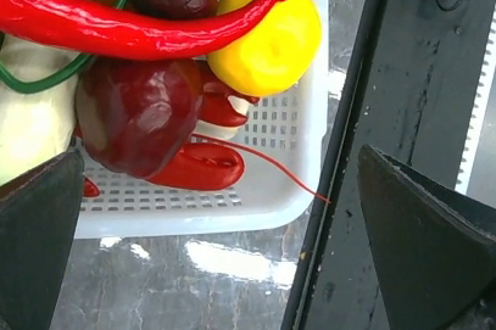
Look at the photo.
In the gripper's forward direction, the gap from the tips to the food @ 138,117 measures 8.3 centimetres.
The white basket @ 305,147 sits 18.4 centimetres from the gripper's fingertips.
The lateral offset of the food @ 138,117 from the gripper fingertips is 4.6 centimetres left.
